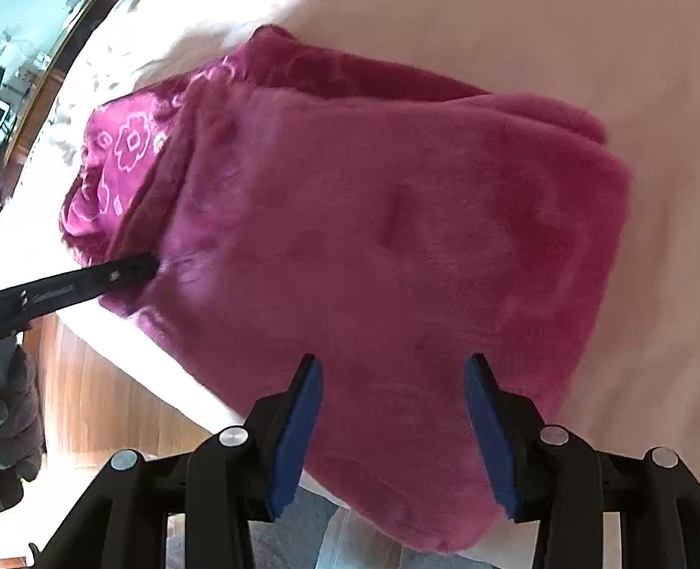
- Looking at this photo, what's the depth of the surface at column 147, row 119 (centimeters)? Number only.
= 33.8
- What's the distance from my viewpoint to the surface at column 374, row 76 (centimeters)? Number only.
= 21.8
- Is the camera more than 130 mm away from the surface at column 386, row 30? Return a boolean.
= True
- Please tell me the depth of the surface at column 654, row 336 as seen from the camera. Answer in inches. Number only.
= 5.7
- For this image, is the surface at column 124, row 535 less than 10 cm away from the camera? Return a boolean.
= True
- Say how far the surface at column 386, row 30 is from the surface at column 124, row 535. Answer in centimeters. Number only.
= 31.4
